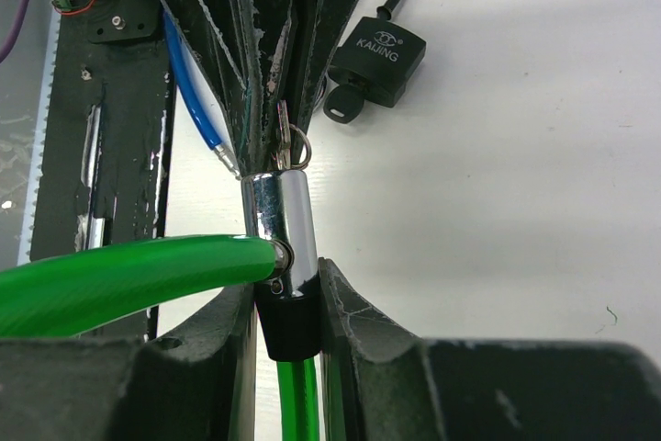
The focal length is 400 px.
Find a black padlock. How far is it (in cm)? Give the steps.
Position in the image: (378, 57)
Endpoints: (331, 119), (403, 29)
Size in the image = √((403 − 331)² + (119 − 29)²) = 115 px
Actual size ≈ 7.8 cm
Depth = focal length × actual size ÷ size in the image = 400 × 7.8 ÷ 115 = 27.1 cm
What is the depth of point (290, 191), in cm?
11.8
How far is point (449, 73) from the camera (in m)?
0.287
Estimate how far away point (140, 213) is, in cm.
31.8
